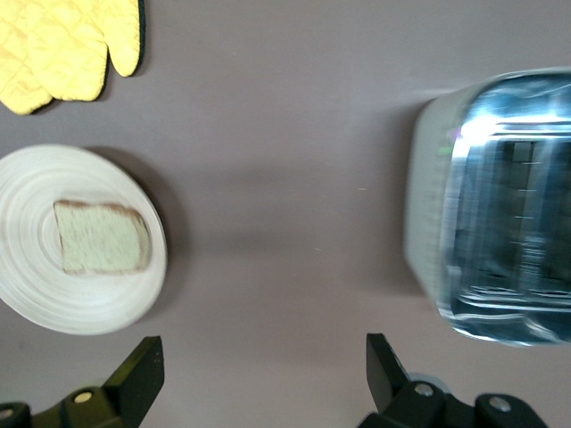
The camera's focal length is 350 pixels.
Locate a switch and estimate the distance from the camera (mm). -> Can't see any switch.
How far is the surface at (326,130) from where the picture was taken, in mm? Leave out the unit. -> 479
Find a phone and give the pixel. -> Not in the image.
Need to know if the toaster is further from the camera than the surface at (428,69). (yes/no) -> No.
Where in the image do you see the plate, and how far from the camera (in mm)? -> (90,308), 563 mm
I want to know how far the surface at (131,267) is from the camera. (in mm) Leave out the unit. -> 537
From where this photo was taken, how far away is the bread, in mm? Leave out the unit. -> 536
